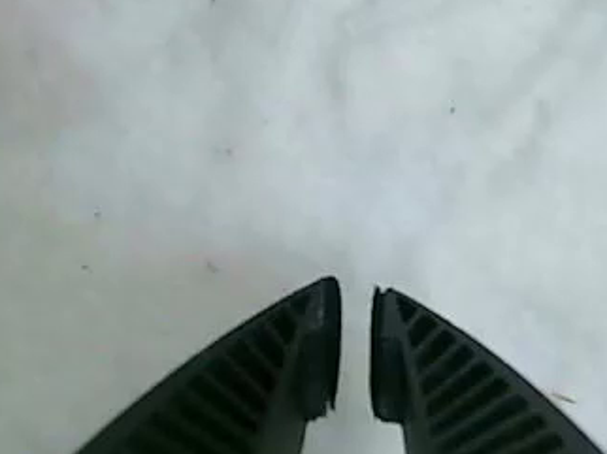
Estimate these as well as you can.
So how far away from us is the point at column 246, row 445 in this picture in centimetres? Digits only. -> 10.0
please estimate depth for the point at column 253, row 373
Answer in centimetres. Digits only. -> 11.3
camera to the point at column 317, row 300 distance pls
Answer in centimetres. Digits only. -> 12.8
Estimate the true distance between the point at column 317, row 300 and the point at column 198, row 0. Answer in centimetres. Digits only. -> 5.5
